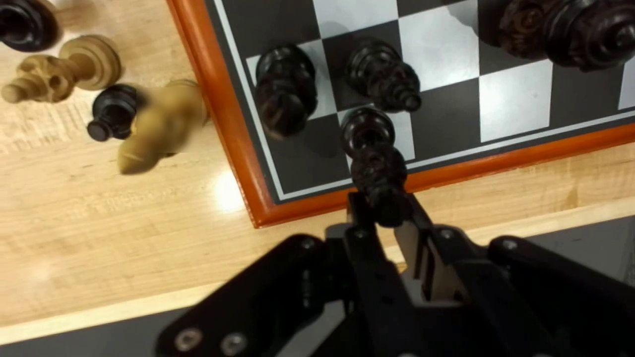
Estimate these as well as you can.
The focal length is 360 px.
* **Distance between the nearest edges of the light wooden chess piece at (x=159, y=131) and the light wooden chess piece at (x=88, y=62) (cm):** 1.8
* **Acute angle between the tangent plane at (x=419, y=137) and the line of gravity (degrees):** 89
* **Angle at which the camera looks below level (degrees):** 62
